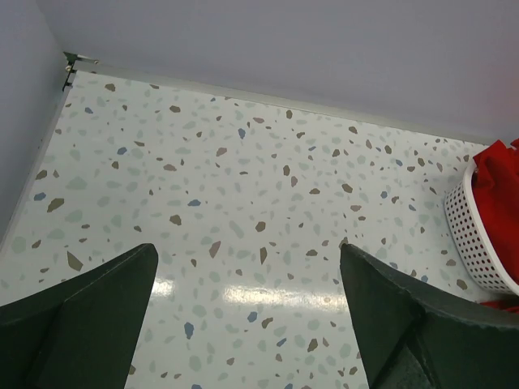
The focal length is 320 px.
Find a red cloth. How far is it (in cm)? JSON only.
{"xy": [496, 182], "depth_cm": 48.7}
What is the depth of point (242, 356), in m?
0.428
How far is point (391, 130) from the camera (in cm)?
62.9
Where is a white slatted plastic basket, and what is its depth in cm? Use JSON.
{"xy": [476, 251], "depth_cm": 49.9}
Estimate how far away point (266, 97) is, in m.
0.600
